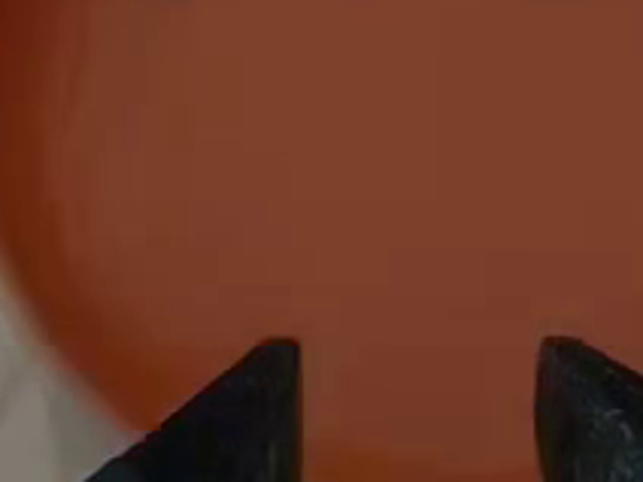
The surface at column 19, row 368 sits 26.4 cm from the camera.
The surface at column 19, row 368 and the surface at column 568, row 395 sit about 20.1 cm from each other.
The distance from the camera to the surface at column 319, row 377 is 17.4 cm.
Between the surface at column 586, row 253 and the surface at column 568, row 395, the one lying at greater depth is the surface at column 586, row 253.
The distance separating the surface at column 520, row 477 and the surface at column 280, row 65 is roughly 9.5 cm.
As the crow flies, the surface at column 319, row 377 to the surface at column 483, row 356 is 2.9 cm.
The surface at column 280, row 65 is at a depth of 20.2 cm.
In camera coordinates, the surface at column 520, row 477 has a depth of 16.1 cm.
